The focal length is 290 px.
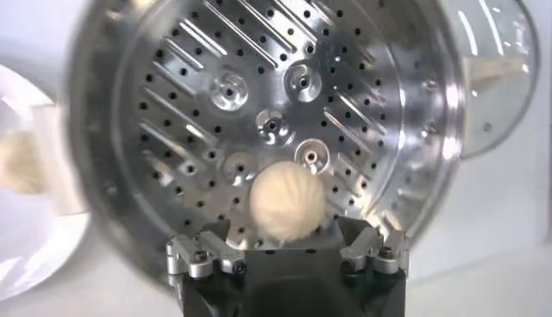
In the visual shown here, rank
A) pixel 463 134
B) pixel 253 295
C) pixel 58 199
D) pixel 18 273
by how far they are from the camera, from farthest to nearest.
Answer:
1. pixel 18 273
2. pixel 463 134
3. pixel 58 199
4. pixel 253 295

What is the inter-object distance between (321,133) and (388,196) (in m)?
0.099

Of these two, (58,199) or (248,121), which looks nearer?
(58,199)

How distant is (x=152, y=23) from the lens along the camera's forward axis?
0.788ft

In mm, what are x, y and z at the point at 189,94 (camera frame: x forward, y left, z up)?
(260, 81, 63)

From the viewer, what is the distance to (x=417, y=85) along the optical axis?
10.84 inches

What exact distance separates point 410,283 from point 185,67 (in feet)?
1.775

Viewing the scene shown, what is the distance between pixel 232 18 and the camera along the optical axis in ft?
0.836

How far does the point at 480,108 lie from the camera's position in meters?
0.470

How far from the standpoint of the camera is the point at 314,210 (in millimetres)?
263

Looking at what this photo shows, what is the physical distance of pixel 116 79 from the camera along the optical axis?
237mm

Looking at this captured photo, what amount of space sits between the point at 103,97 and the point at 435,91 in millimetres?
280

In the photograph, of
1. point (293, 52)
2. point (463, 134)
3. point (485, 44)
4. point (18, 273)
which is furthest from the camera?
point (485, 44)

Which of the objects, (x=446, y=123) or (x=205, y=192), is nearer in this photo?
(x=446, y=123)

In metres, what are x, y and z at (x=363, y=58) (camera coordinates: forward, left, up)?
(0.287, -0.087, 0.107)

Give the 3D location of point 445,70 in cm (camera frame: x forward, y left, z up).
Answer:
(23.3, -13.9, 7.7)

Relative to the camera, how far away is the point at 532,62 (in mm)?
500

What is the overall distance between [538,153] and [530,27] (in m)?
0.235

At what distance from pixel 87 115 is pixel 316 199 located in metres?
0.194

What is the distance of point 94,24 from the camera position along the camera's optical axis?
0.172 m

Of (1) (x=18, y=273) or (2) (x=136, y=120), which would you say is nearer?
(2) (x=136, y=120)

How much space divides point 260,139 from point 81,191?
0.506 feet

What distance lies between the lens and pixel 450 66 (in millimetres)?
228
